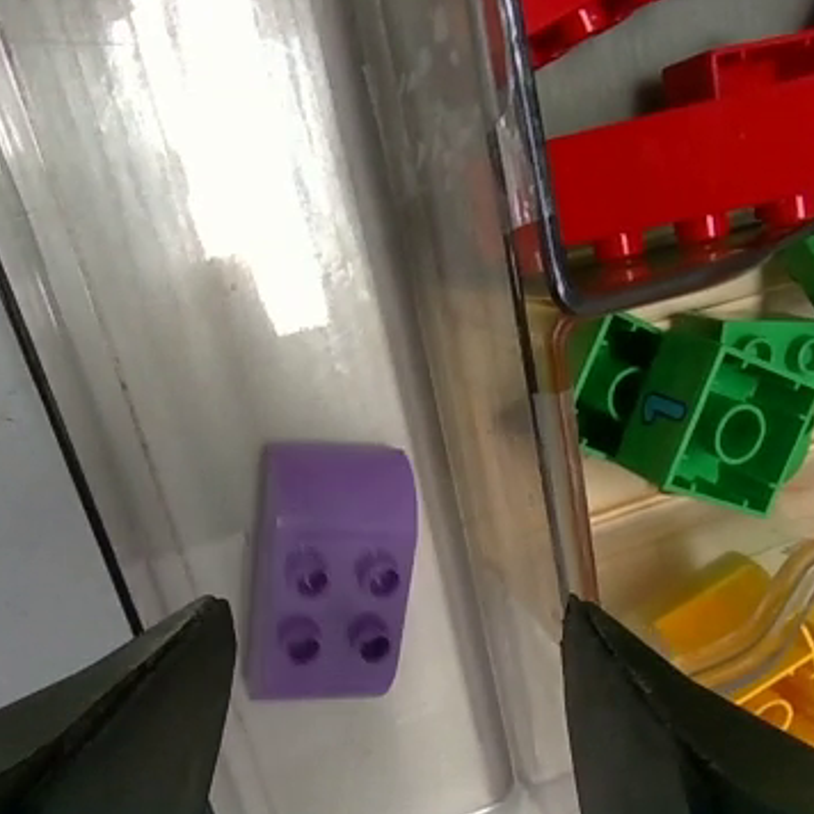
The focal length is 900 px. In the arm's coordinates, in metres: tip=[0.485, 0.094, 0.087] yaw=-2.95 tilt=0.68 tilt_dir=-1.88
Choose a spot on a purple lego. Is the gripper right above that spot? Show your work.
Purple lego: at (330, 570)
Spot straight below the gripper: (324, 538)
Offset right in the image ≈ 0.002 m
Offset up in the image ≈ -0.007 m
Image right, in the arm's axes = (cos(yaw), sin(yaw)) = (cos(-2.95), sin(-2.95)) = (-0.982, -0.190)
Image up, in the arm's axes = (-sin(yaw), cos(yaw)) = (0.190, -0.982)
Move = offset right × image right + offset up × image up = 0.002 × (-0.982, -0.190) + (-0.007) × (0.190, -0.982) = (-0.003, 0.006) m
New position = tip + move = (0.485, 0.094) + (-0.003, 0.006) = (0.482, 0.100) m
Length of the move = √((-0.003)² + 0.006²) = 0.007 m
Lined up (within 0.02 m)? 0.007 < 0.02, so yes
